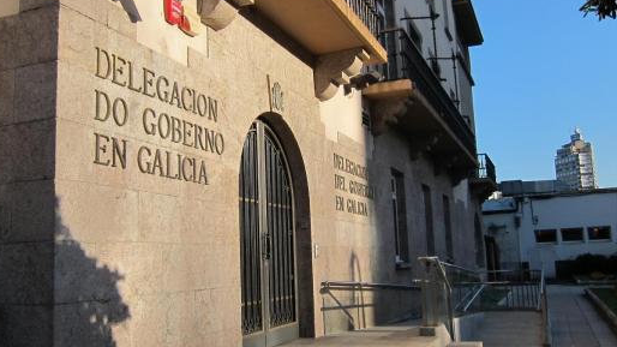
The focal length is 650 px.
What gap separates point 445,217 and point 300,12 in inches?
487

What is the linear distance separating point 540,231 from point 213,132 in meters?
37.7

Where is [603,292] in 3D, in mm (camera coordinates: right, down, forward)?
(10528, 4242, 23780)

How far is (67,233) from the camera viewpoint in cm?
449

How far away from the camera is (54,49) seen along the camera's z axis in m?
4.55

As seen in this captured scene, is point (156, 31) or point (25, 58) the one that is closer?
point (25, 58)

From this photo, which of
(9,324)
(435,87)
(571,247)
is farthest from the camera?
(571,247)

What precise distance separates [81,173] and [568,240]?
39835 mm

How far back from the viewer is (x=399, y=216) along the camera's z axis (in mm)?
14085

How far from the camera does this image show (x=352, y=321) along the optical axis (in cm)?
1000

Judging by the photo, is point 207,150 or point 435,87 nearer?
point 207,150

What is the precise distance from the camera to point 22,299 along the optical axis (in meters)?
4.40

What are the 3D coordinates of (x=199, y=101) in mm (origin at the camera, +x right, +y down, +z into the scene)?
(-1063, -705, 6368)

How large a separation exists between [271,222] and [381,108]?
4739 millimetres

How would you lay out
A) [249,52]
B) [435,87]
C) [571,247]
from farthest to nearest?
1. [571,247]
2. [435,87]
3. [249,52]

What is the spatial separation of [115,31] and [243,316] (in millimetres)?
3683

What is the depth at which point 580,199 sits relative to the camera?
4029 cm

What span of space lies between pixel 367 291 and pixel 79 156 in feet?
23.2

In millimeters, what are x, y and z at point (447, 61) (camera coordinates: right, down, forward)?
(4660, -3756, 22068)

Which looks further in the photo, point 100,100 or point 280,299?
point 280,299

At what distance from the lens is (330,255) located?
31.4 ft

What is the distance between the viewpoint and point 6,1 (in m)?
4.78

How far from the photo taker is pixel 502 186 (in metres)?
54.1
